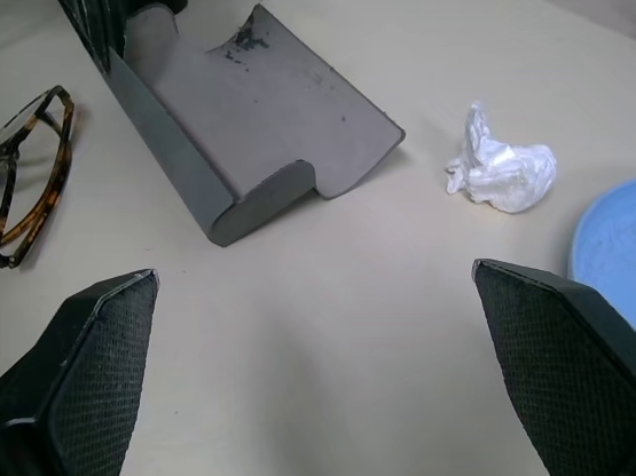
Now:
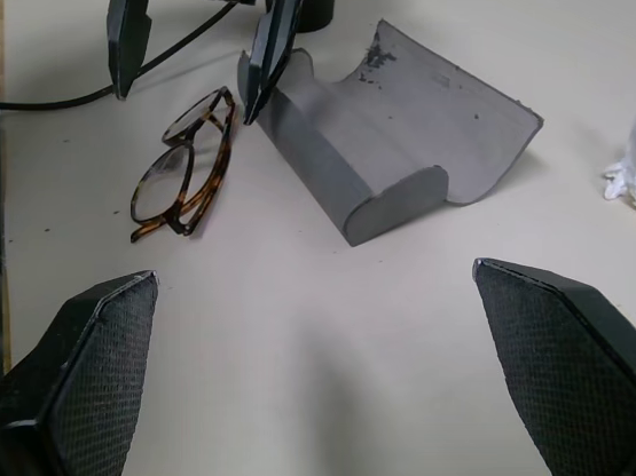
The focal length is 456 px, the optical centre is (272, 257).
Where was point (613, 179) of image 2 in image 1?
[454, 173]
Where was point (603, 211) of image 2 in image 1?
[447, 204]
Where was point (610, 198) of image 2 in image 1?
[451, 193]
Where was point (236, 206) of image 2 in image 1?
[75, 226]
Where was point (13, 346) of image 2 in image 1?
out of view
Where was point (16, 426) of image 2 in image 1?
on the gripper
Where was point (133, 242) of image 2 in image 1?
out of view
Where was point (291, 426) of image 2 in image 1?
out of view
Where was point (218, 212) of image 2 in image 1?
[54, 234]
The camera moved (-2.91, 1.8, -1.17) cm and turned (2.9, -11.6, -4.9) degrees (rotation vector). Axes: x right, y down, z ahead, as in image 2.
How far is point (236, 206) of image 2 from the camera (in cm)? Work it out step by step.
In image 1: (75, 226)
Lens distortion: small
Without the rotation = (75, 226) rotated by (-2.9, 11.6, 4.9) degrees = (179, 239)
Disparity in x = 179 - 236 = -57 px
Pixels from centre = 179 - 272 = -93 px
Depth = (focal length * move right - pixels from centre * move ahead) / disparity = (456 * (-2.91) - (-93) * (-1.17)) / (-57) = (-1326.96 - 108.81) / (-57) = -1435.77 / (-57) = 25.2 cm
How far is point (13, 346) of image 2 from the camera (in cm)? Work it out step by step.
In image 1: out of view, so can't triangulate
Estimated depth: about 20.0 cm
